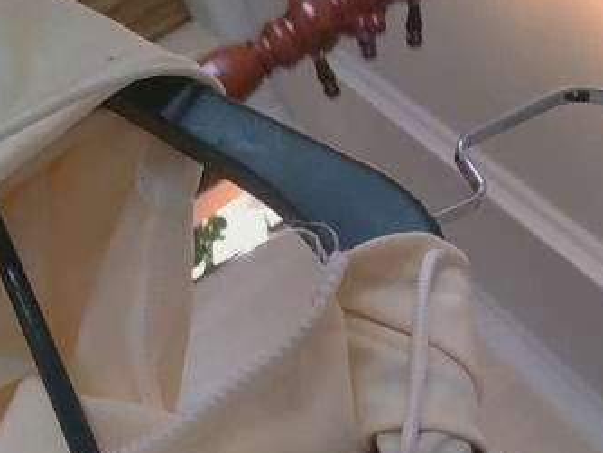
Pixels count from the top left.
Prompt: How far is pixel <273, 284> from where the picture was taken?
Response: 15.7 feet

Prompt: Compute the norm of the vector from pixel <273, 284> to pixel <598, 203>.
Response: 7.9 feet

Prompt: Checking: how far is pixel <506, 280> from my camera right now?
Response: 12.5 feet

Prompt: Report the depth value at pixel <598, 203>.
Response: 9.5 feet

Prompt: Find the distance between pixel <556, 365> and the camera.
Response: 12.4 feet

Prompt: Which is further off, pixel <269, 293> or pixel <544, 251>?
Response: pixel <269, 293>

